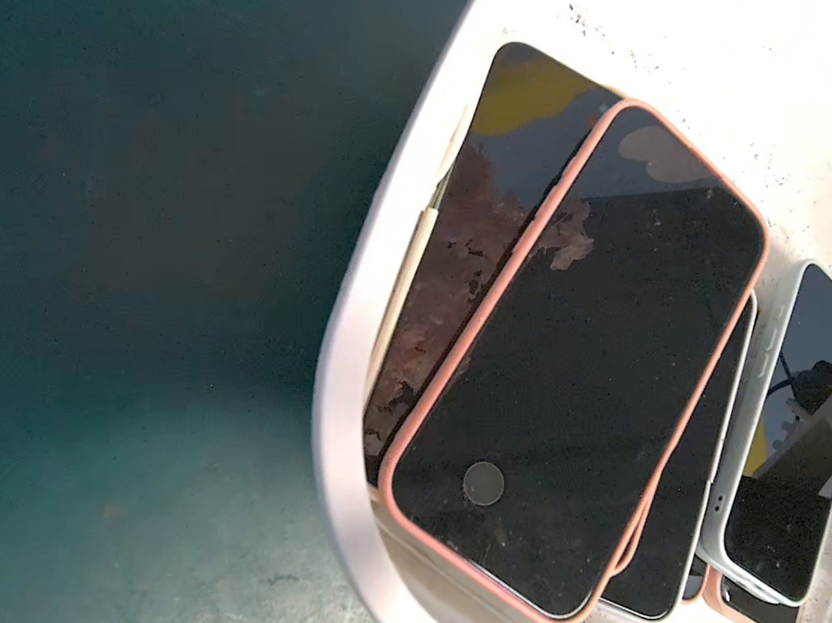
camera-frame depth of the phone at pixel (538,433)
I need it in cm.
17.0 centimetres

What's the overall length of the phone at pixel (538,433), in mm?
164 millimetres

